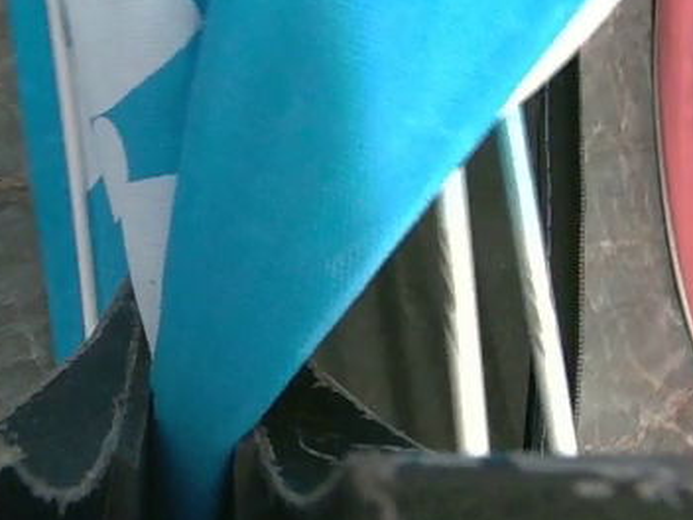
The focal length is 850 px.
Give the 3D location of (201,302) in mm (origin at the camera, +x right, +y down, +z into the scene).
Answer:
(-14, 4, 82)

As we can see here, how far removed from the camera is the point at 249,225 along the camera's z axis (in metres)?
0.08

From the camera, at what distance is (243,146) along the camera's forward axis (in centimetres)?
7.9

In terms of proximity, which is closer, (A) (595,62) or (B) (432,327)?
(B) (432,327)

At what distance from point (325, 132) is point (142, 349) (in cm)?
4.1

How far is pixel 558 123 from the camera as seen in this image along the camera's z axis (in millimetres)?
300

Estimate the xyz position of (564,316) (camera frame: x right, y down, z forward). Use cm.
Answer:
(6.9, 1.8, 29.7)

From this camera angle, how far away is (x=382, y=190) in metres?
0.08

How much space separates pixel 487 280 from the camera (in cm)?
24.5

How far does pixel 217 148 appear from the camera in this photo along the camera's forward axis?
0.258 feet

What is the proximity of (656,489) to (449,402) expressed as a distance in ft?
0.67

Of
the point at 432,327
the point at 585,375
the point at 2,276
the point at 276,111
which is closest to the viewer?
the point at 276,111

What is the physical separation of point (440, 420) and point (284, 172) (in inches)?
6.56

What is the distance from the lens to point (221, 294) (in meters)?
0.08

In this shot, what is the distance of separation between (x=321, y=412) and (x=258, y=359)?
0.01 meters

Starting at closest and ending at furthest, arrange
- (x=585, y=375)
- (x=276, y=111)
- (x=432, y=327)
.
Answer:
(x=276, y=111), (x=432, y=327), (x=585, y=375)

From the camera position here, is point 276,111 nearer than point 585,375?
Yes

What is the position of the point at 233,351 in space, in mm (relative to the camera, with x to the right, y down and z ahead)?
(-11, 9, 82)

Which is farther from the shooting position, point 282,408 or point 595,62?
point 595,62

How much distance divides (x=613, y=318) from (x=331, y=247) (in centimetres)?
24.6

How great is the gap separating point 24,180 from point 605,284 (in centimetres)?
19.9

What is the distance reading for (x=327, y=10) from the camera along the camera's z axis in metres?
0.08

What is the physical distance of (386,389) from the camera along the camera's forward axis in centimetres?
22.5
